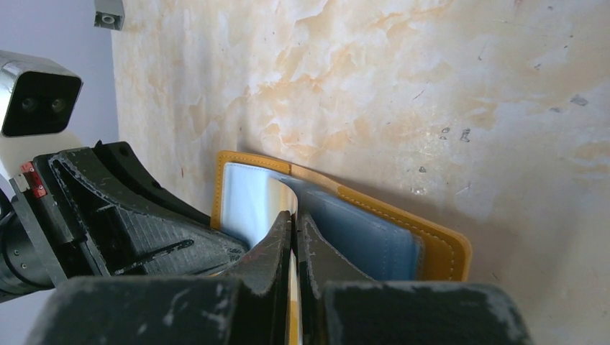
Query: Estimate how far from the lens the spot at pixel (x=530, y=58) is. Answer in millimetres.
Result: 84
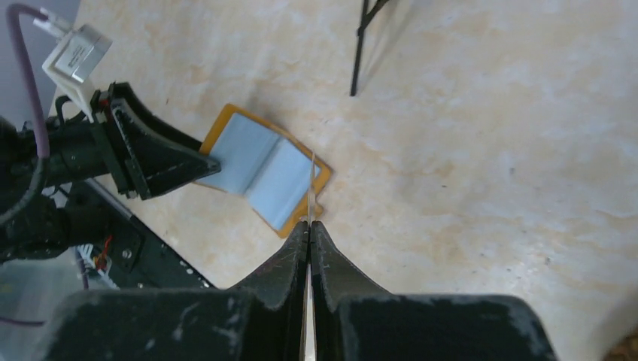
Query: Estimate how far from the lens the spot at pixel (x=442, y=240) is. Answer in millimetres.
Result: 320
